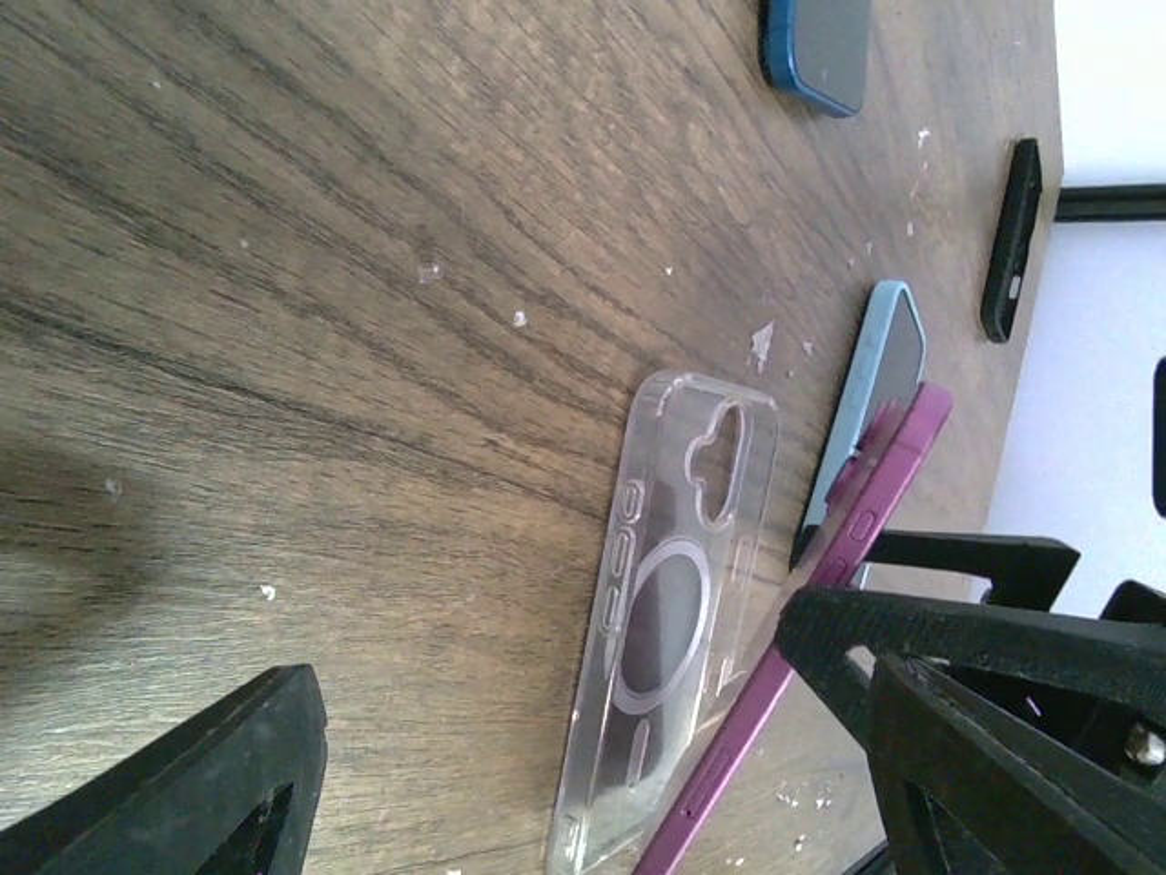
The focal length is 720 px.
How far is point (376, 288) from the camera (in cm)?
12.4
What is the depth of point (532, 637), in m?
0.175
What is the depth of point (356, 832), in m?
0.140
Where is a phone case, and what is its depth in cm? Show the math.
Position in the image: (669, 633)
Endpoints: (640, 838), (726, 383)
Apparent size = √((726 − 640)² + (838 − 383)²) = 463 px
Real size ≈ 15.3 cm
Distance from the camera = focal length × real size / apparent size = 720 × 15.3 / 463 = 23.8 cm
